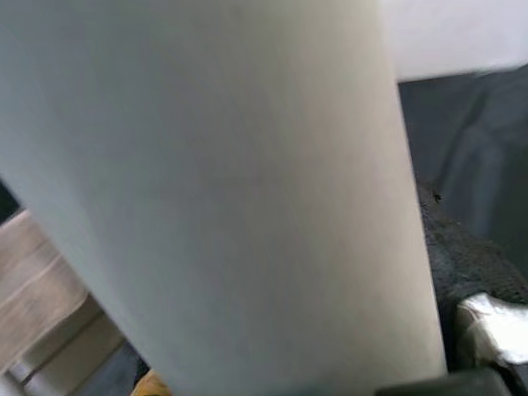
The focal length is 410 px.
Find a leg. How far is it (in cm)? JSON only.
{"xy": [227, 178], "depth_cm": 4.9}
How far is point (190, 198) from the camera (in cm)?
5.0
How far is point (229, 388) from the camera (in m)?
0.068
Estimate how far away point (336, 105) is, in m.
0.051
